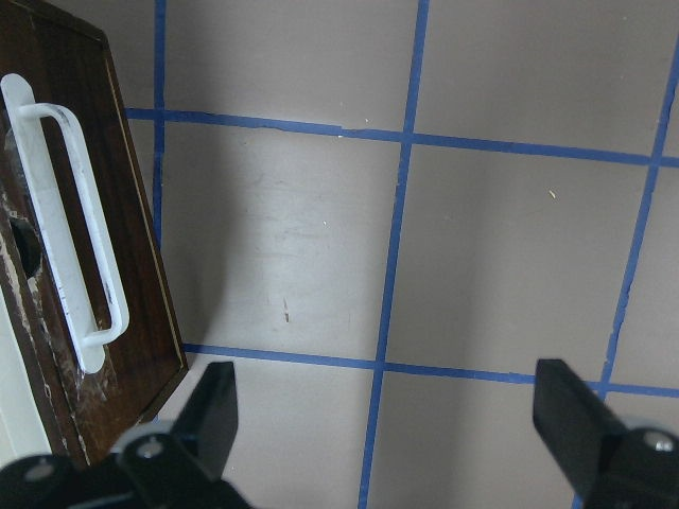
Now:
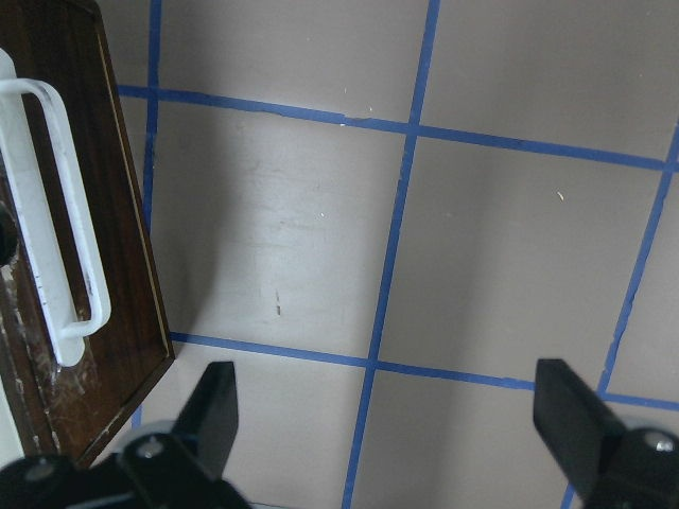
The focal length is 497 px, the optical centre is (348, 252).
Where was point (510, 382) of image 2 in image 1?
[516, 377]
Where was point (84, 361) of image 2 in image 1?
[105, 369]
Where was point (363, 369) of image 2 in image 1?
[371, 371]
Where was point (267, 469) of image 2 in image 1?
[282, 475]
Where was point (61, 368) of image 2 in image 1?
[84, 375]
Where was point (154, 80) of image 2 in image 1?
[160, 102]
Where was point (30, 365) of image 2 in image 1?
[56, 371]
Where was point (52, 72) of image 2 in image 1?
[67, 97]
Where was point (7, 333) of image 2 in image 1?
[35, 341]
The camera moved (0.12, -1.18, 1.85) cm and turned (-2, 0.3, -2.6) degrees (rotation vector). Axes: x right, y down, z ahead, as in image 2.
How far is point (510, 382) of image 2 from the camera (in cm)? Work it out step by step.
Match in image 1: (516, 377)
Lens distortion: small
With the camera's turn undone = (516, 377) rotated by (2, -0.3, 2.6) degrees = (506, 366)
Shift in y = 366 - 382 = -16 px
Pixels from centre = 366 - 252 = 114 px
Depth = (focal length * move down - pixels from centre * move ahead) / shift = (497 * (-1.18) - 114 * 1.85) / (-16) = (-586.46 - 210.9) / (-16) = -797.36 / (-16) = 49.8 cm
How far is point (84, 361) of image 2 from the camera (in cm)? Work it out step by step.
Match in image 1: (105, 369)
Lens distortion: small
With the camera's turn undone = (105, 369) rotated by (2, -0.3, 2.6) degrees = (99, 340)
Shift in y = 340 - 361 = -21 px
Pixels from centre = 340 - 252 = 88 px
Depth = (focal length * move down - pixels from centre * move ahead) / shift = (497 * (-1.18) - 88 * 1.85) / (-21) = (-586.46 - 162.8) / (-21) = -749.26 / (-21) = 35.7 cm
